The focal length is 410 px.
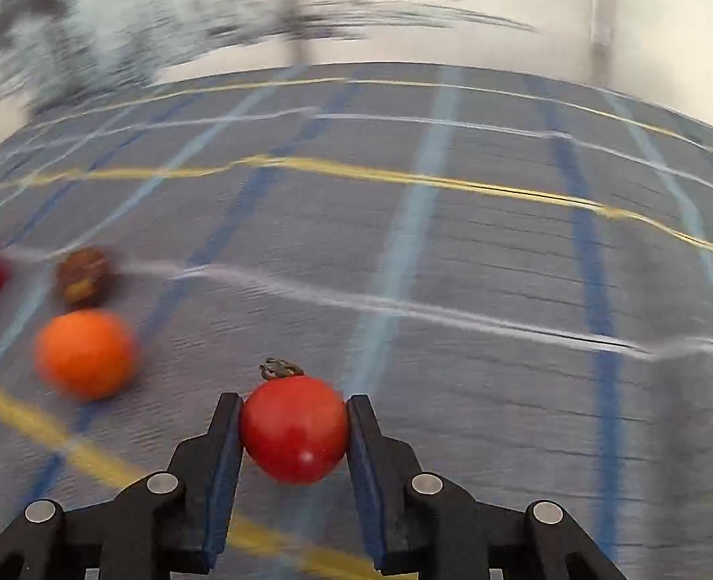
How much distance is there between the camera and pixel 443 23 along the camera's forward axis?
524 millimetres

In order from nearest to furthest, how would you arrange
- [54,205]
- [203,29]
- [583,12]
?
[54,205]
[583,12]
[203,29]

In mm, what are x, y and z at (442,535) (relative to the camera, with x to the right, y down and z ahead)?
(17, 44, 64)

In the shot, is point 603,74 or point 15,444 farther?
point 603,74

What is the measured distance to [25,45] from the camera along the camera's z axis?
55.0cm

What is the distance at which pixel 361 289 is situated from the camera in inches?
7.58

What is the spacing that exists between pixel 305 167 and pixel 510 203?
5.56 inches

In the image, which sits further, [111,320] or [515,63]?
[515,63]

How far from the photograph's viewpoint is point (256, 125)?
34.8 centimetres

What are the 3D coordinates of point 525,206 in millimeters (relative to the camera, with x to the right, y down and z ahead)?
(105, -51, 235)

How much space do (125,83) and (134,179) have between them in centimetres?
54.7

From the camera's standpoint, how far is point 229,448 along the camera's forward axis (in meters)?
0.090

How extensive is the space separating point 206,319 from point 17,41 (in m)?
0.932

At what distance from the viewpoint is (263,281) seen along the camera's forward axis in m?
0.199

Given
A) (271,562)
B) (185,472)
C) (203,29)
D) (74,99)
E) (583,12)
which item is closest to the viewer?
(185,472)

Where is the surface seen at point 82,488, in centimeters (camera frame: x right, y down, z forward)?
(-10.4, 7.9, 12.0)

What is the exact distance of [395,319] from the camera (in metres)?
0.179

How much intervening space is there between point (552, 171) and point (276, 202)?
0.646ft

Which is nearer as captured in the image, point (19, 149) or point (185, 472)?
point (185, 472)

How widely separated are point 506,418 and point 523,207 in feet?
0.468

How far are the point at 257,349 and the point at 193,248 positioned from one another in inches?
3.47

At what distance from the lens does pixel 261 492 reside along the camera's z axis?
0.413ft

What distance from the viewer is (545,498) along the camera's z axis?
0.118 meters
